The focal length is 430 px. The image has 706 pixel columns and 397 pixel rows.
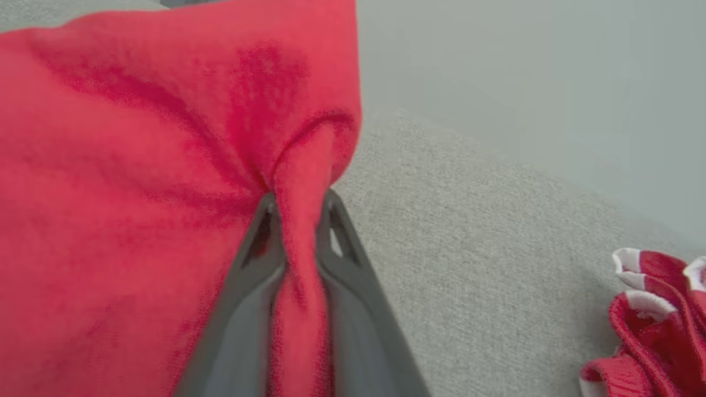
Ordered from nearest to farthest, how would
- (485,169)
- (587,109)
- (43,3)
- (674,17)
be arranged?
(43,3)
(485,169)
(674,17)
(587,109)

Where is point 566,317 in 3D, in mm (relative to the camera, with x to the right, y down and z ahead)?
(105, 58, 236)

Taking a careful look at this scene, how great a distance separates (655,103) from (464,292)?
0.53m

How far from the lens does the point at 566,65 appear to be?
57.7 cm

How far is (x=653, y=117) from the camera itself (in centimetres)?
61.2

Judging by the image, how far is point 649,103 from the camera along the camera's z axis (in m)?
0.60

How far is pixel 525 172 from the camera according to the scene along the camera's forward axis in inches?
12.24

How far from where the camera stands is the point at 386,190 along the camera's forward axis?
238 millimetres

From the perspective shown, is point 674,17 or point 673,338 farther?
point 674,17

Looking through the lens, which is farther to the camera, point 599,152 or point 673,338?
point 599,152

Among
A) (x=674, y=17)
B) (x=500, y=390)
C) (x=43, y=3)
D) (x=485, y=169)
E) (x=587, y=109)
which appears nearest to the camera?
(x=500, y=390)

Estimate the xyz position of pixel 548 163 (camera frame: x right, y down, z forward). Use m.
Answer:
(0.287, -0.053, 0.693)

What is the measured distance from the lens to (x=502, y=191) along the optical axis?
0.28 meters

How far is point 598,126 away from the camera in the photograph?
25.06 inches

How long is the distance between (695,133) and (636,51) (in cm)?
15.8

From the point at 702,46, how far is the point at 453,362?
551mm

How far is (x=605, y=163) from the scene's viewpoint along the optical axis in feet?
2.23

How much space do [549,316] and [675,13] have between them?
1.525 ft

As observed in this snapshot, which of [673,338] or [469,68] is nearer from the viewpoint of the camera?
[673,338]

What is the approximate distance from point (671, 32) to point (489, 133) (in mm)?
234

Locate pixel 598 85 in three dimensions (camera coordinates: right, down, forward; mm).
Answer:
(310, -145, 591)

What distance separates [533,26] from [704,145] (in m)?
0.29

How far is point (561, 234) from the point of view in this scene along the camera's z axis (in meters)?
0.28
